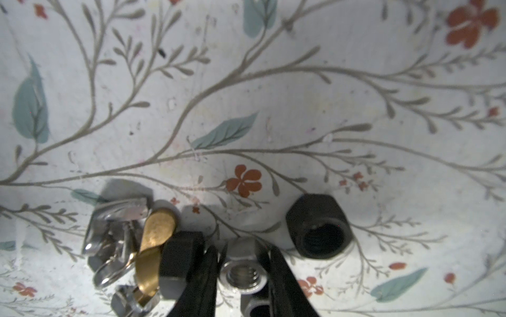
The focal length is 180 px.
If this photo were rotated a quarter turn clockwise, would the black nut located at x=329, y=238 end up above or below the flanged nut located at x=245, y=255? Below
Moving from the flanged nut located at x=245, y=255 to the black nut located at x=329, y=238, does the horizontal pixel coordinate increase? Yes
